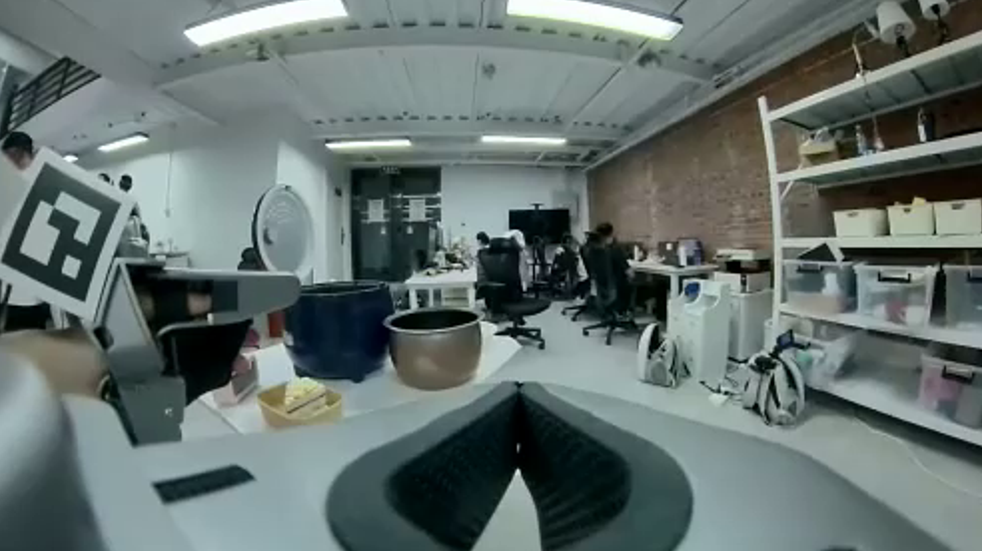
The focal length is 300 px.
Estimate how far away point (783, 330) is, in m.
1.65
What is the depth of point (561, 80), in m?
3.25
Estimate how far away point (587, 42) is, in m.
2.41
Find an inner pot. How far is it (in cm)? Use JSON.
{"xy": [434, 346], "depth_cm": 58.6}
